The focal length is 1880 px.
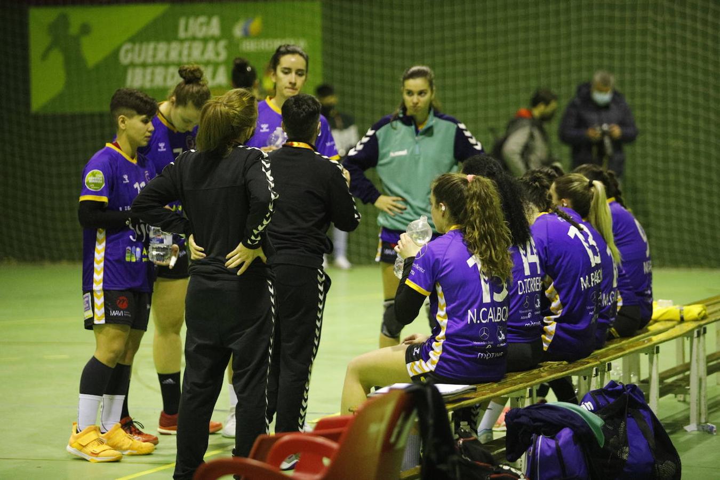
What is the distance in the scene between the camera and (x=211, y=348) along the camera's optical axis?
23.0 ft

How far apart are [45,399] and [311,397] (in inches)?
60.8

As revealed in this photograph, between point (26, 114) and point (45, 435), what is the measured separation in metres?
17.3

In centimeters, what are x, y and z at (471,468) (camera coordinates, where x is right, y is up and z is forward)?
(37, -77, 628)

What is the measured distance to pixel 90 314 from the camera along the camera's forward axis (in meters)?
8.39

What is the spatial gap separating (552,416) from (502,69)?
17247 millimetres

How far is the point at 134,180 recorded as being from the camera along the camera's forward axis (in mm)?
8641

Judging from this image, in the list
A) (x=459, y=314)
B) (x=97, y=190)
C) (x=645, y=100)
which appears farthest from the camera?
(x=645, y=100)

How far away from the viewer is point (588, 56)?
75.7 ft

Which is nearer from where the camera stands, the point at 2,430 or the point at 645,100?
the point at 2,430

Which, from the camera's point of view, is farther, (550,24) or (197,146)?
(550,24)

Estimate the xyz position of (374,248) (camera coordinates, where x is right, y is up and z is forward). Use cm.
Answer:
(19, -11, 2462)

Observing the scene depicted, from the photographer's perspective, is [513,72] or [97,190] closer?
[97,190]

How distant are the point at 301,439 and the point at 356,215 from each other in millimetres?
3024

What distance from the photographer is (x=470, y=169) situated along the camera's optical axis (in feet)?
27.0

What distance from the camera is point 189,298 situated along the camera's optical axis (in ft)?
23.1

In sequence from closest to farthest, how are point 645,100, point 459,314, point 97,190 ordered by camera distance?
point 459,314, point 97,190, point 645,100

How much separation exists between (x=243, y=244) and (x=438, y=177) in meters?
0.84

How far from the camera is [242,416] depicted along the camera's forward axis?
705 centimetres

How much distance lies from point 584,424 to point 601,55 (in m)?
16.5

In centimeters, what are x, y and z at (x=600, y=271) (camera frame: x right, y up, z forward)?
(110, -14, 855)

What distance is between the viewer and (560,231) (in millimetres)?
8250

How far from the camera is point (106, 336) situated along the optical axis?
841 centimetres
